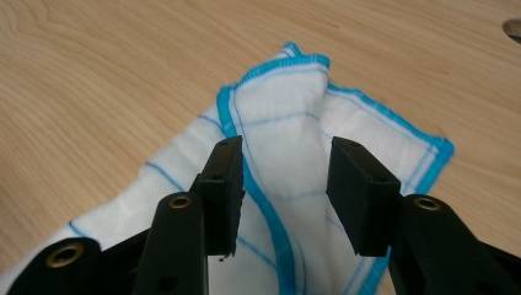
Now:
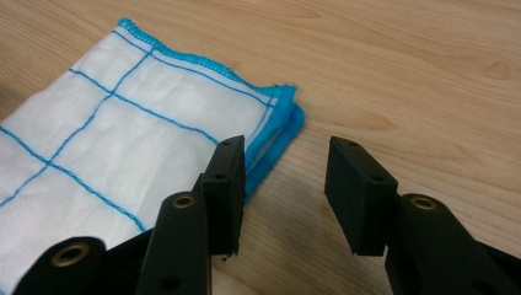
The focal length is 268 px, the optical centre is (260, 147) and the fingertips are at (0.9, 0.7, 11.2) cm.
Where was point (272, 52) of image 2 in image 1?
[413, 96]
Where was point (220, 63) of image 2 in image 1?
[371, 98]
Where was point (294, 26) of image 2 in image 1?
[428, 77]
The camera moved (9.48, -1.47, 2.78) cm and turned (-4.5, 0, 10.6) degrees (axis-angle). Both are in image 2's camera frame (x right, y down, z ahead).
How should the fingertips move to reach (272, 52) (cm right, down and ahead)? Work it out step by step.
In image 1: (413, 96)
Lens distortion: small
Without the rotation = (413, 96) rotated by (4.5, 0, -10.6) degrees = (402, 46)
Disparity in x = 402 − 272 = 130 px
Pixels from centre = 402 − 260 = 142 px
Depth = (focal length × move right − pixels from centre × move ahead) / disparity = (268 × 9.48 − 142 × 2.78) / 130 = (2540.64 − 394.76) / 130 = 2145.88 / 130 = 16.5 cm
Right of the camera = (x − centre x) × depth / focal length = (272 − 260) × 16.5 / 268 = 0.7 cm
Down from the camera = (y − centre y) × depth / focal length = (52 − 147) × 16.5 / 268 = -5.8 cm
From the fingertips = (right, down, depth) − fingertips = (0.7, -5.8, 16.5) − (0.9, 0.7, 11.2) = (-0.2, -6.5, 5.3) cm
Between the fingers? no
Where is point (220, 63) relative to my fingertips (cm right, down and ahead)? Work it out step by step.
In image 1: (371, 98)
Lens distortion: small
Without the rotation = (371, 98) rotated by (4.5, 0, -10.6) degrees = (360, 56)
Disparity in x = 360 − 220 = 140 px
Pixels from centre = 360 − 260 = 100 px
Depth = (focal length × move right − pixels from centre × move ahead) / disparity = (268 × 9.48 − 100 × 2.78) / 140 = (2540.64 − 278) / 140 = 2262.64 / 140 = 16.2 cm
Right of the camera = (x − centre x) × depth / focal length = (220 − 260) × 16.2 / 268 = -2.4 cm
Down from the camera = (y − centre y) × depth / focal length = (63 − 147) × 16.2 / 268 = -5.1 cm
From the fingertips = (right, down, depth) − fingertips = (-2.4, -5.1, 16.2) − (0.9, 0.7, 11.2) = (-3.3, -5.8, 5.0) cm
Between the fingers? no
